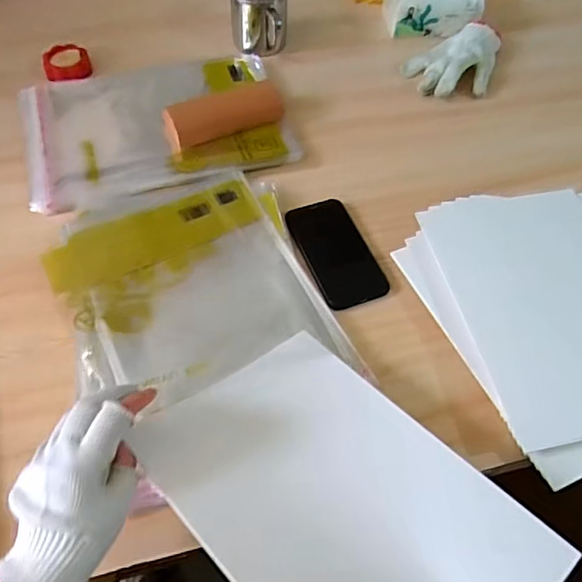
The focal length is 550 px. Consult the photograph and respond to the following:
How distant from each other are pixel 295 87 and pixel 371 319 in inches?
14.75

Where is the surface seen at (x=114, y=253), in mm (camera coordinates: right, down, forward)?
(-200, -43, 620)

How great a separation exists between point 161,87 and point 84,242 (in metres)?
0.290

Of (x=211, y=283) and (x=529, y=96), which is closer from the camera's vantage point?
(x=211, y=283)

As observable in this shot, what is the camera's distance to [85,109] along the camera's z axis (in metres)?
0.734

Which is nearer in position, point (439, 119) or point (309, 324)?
point (309, 324)

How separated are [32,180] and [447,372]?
0.543 meters

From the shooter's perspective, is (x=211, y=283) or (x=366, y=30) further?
(x=366, y=30)

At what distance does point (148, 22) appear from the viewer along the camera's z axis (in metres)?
0.882

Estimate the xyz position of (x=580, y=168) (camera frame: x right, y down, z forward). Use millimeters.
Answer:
(384, -163, 724)

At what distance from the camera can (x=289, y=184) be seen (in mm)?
683

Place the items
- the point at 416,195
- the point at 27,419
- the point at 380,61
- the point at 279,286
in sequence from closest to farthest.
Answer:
the point at 27,419 < the point at 279,286 < the point at 416,195 < the point at 380,61

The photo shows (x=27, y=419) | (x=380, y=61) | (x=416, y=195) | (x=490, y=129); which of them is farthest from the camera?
(x=380, y=61)

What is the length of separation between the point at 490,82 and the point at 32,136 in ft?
2.123

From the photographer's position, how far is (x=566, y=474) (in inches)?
19.42

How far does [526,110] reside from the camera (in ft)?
2.514

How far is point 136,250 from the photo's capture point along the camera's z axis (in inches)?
24.56

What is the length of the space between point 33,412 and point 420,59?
28.26 inches

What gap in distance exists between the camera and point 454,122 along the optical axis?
0.766m

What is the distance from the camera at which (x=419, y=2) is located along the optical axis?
81.7 centimetres

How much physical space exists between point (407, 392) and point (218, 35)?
633mm

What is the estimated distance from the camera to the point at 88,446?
0.376 m

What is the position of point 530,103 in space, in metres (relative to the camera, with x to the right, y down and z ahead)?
(0.339, -0.266, 0.773)
